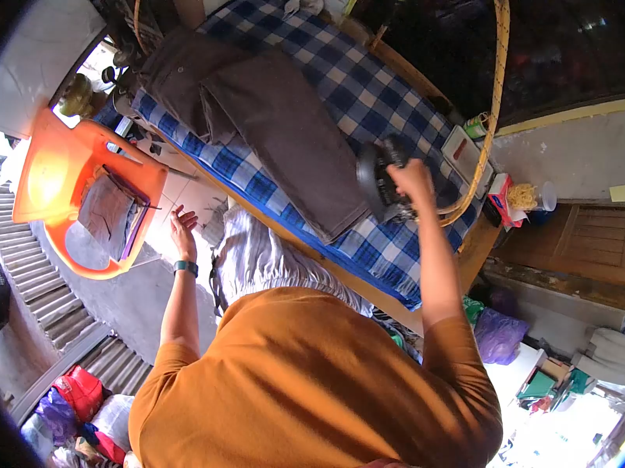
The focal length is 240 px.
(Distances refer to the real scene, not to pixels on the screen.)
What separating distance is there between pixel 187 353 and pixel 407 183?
480 mm

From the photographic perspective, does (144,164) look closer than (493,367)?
Yes

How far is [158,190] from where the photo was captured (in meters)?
0.764

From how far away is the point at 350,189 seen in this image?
0.548 m

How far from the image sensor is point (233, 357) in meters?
0.191

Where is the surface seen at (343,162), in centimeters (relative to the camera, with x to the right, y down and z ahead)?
(7.0, -16.5, 53.9)

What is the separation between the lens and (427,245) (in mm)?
389

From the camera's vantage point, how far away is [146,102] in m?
0.437

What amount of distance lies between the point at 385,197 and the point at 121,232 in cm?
85.0

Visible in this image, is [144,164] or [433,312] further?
[144,164]

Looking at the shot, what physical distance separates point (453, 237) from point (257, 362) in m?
0.614

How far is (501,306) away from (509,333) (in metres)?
0.275

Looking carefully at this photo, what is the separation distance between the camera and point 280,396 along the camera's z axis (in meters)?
0.159

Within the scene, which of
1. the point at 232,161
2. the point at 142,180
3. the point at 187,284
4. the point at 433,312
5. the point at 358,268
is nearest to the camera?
the point at 433,312

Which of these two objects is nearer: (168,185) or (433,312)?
(433,312)

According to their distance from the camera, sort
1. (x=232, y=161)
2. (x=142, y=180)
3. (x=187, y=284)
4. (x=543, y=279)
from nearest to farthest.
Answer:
(x=187, y=284)
(x=232, y=161)
(x=142, y=180)
(x=543, y=279)

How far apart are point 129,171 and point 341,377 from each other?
91.2 cm

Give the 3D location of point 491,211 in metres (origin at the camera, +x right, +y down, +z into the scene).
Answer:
(0.590, -0.069, 0.633)

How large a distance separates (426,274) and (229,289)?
34.5cm

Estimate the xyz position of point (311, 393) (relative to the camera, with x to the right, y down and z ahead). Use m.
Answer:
(-0.003, 0.126, 0.160)

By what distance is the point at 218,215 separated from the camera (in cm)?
118.3

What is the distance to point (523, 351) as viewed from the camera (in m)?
0.842

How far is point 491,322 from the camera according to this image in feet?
3.387
